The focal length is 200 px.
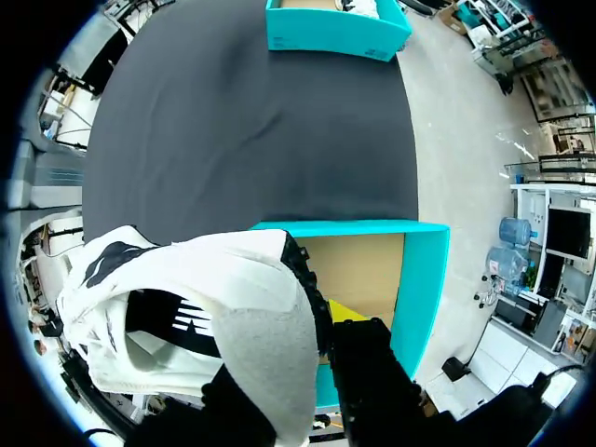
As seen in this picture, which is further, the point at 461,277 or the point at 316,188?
the point at 461,277

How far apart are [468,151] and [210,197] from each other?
1.484 m

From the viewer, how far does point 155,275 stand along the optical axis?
6.7 centimetres

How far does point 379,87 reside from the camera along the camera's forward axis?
344mm

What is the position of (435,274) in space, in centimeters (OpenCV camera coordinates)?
(20.7, 7.6, 27.9)

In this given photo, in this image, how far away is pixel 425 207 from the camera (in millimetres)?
1119

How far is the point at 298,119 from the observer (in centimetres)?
33.8

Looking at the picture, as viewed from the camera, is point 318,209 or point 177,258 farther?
point 318,209

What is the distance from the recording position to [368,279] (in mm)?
388

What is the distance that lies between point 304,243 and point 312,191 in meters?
0.098

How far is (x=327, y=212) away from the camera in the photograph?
1.201 feet

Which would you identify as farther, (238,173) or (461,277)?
(461,277)

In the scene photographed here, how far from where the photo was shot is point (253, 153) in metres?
0.337

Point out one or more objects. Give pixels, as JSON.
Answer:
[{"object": "shoe", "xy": [185, 307]}]

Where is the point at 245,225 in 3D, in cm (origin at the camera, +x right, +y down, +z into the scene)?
(-12.6, -0.6, 35.2)

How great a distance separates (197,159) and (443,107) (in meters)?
1.230

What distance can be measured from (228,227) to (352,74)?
1.398 ft

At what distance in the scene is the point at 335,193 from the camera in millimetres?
363
